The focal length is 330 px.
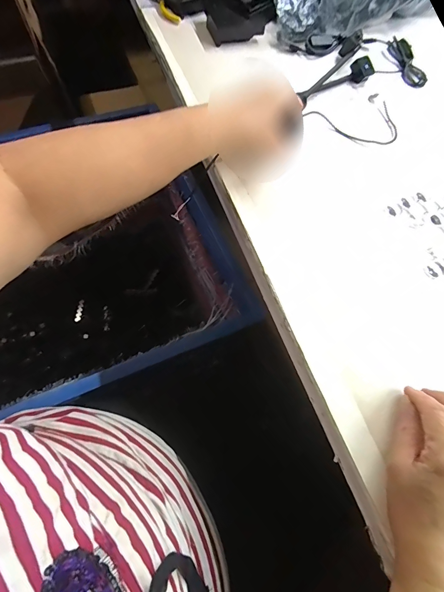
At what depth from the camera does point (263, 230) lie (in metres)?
0.42

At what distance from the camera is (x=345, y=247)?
1.330 feet

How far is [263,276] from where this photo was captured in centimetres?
34.5

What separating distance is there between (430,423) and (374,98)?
460 mm

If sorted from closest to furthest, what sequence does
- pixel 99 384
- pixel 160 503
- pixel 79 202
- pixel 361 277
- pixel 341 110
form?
pixel 79 202
pixel 160 503
pixel 361 277
pixel 341 110
pixel 99 384

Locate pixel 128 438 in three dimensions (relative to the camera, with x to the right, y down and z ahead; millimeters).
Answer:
(-108, 166, 382)

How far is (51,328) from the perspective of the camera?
3.056 feet

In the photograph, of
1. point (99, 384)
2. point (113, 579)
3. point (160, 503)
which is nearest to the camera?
point (113, 579)

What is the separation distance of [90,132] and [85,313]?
0.76m

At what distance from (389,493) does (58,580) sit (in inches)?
9.08

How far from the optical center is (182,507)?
13.86 inches

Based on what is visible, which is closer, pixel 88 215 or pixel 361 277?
pixel 88 215

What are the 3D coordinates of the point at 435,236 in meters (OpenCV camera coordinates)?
(0.247, -0.069, 0.380)

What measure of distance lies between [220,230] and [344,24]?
0.40 meters

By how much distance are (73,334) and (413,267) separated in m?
0.87

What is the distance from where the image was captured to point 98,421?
1.254 feet

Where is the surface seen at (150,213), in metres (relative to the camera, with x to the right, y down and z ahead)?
(-0.245, -0.280, 1.117)

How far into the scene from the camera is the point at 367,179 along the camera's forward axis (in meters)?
0.42

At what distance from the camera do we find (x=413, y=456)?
244 mm

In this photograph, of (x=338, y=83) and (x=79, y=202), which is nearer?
(x=79, y=202)

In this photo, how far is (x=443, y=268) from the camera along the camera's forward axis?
0.36 m

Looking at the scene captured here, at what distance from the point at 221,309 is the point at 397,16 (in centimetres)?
62.2

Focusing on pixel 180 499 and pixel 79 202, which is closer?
pixel 79 202
